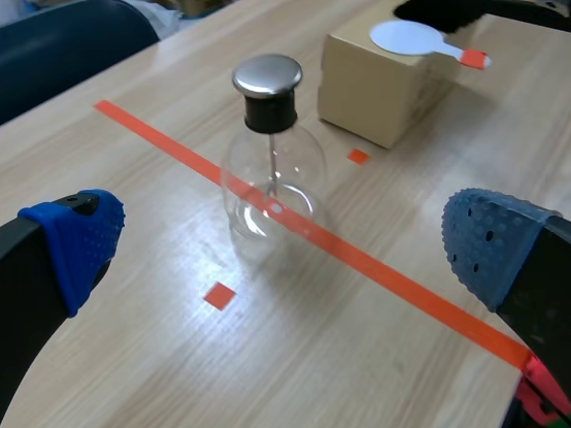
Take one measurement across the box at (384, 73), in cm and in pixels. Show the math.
Actual size: about 13.0 cm
Endpoints: (349, 22), (416, 119)
Size in the image = sqrt((416 - 349)^2 + (119 - 22)^2) = 118 px
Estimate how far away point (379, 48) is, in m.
0.391
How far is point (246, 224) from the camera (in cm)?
34.9
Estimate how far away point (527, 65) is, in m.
0.541
